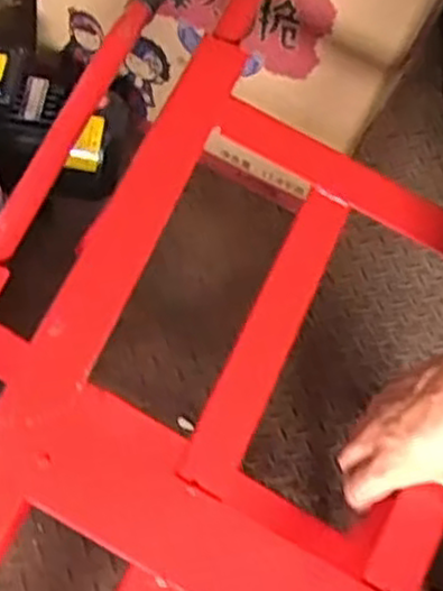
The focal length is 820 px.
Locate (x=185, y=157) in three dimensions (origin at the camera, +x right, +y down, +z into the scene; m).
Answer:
(-0.032, -0.117, 0.692)

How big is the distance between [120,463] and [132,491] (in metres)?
0.021

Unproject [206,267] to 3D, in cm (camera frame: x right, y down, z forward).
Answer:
(-2.5, -4.3, 125.6)

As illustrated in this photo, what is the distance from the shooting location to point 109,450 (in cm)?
56.0

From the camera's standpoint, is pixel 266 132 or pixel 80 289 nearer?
pixel 80 289

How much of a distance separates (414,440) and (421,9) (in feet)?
2.102

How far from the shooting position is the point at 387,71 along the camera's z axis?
42.76 inches

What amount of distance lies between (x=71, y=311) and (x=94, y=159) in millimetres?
646

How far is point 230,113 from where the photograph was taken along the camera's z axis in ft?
2.360

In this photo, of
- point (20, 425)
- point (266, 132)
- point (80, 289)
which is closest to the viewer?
point (20, 425)

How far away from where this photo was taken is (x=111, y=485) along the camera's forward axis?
549 mm

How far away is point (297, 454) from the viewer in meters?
1.157

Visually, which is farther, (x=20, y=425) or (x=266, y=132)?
(x=266, y=132)

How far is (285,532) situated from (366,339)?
1.965 feet

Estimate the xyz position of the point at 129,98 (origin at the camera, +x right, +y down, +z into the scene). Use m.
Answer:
(-0.152, -0.323, 1.325)

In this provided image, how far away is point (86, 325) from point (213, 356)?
667 mm

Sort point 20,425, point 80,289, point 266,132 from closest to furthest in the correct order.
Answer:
point 20,425 < point 80,289 < point 266,132

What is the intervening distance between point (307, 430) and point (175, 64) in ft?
1.859

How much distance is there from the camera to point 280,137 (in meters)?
0.716

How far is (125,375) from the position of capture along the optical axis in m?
1.134

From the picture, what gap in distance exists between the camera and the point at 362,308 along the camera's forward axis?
52.37 inches

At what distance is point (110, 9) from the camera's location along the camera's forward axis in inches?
52.15
